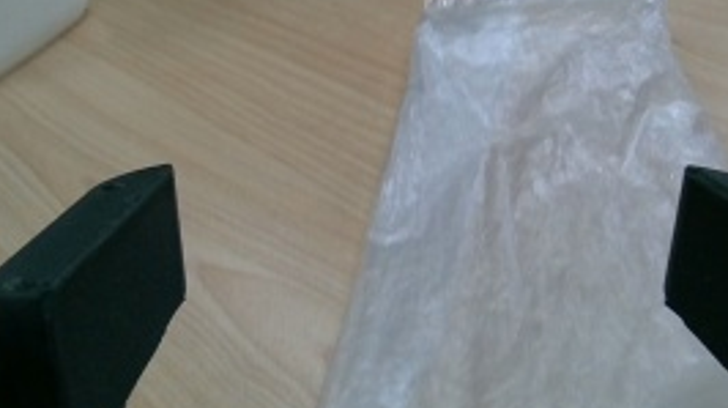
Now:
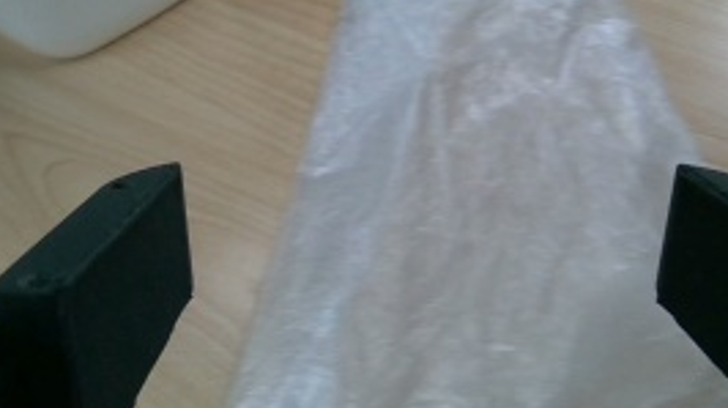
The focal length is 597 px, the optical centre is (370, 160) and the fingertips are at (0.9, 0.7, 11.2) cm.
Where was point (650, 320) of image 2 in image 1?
out of view
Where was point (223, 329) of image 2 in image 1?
[290, 392]
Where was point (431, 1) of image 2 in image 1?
[496, 73]
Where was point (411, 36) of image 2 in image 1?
[477, 107]
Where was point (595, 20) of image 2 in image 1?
[661, 102]
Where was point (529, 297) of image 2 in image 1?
[601, 384]
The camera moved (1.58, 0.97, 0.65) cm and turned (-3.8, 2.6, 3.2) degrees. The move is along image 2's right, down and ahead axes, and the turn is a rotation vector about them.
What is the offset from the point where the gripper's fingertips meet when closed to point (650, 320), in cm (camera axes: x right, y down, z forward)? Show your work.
Match in image 1: out of view, so can't triangulate
Depth by eye: about 15.9 cm
Right of the camera = (x - centre x) * depth / focal length = (650 - 370) * 15.9 / 597 = 7.5 cm
Down from the camera = (y - centre y) * depth / focal length = (320 - 160) * 15.9 / 597 = 4.3 cm
Offset = (right, down, depth) - fingertips = (7.5, 4.3, 15.9) - (0.9, 0.7, 11.2) = (6.6, 3.6, 4.7) cm
Between the fingers? no
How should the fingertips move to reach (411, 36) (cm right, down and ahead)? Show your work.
Match in image 1: (477, 107)
Lens distortion: small
Corrected for the turn = (477, 107) rotated by (3.8, -2.6, -3.2) degrees = (446, 62)
Disparity in x = 446 - 411 = 35 px
Pixels from centre = 446 - 370 = 76 px
Depth = (focal length * move right - pixels from centre * move ahead) / disparity = (597 * 1.58 - 76 * 0.65) / 35 = (943.26 - 49.4) / 35 = 893.86 / 35 = 25.5 cm
Right of the camera = (x - centre x) * depth / focal length = (411 - 370) * 25.5 / 597 = 1.8 cm
Down from the camera = (y - centre y) * depth / focal length = (36 - 160) * 25.5 / 597 = -5.3 cm
Offset = (right, down, depth) - fingertips = (1.8, -5.3, 25.5) - (0.9, 0.7, 11.2) = (0.9, -6.0, 14.3) cm
Between the fingers? no
